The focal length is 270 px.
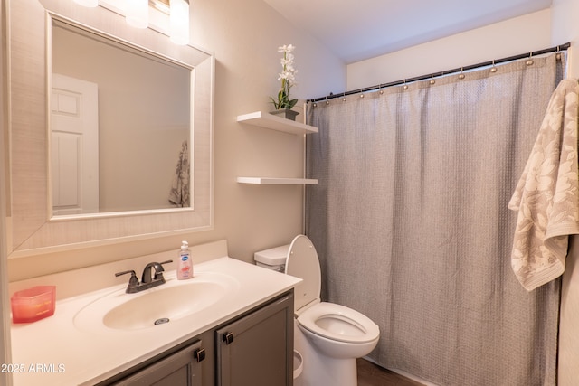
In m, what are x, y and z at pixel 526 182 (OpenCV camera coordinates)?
(1.06, -0.05, 1.21)

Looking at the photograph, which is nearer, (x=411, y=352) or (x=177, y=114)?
(x=177, y=114)

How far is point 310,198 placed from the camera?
2.19 meters

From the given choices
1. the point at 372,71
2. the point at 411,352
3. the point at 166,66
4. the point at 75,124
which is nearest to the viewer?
the point at 75,124

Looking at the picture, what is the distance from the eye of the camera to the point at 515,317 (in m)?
1.44

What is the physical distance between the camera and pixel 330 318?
5.67 ft

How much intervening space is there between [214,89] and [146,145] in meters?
0.48

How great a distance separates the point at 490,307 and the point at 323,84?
6.35ft

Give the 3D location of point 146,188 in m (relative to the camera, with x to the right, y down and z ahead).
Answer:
(-0.64, -0.02, 1.21)

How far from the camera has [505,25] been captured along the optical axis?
1.89 m

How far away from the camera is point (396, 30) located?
2.02m

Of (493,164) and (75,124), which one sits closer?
(75,124)

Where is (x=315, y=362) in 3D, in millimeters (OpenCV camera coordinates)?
(150, 983, 1571)

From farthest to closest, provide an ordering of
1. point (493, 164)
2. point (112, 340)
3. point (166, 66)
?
point (493, 164) > point (166, 66) > point (112, 340)

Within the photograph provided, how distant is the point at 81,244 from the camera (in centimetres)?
101

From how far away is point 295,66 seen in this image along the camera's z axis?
2002 mm

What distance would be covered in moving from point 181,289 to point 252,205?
0.69 m

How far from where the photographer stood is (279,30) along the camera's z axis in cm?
185

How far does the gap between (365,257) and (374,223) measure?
0.26 m

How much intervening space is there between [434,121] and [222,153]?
130 cm

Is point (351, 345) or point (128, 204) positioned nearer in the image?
point (128, 204)

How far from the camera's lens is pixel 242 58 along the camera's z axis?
1605 mm

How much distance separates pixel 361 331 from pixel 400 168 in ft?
3.45
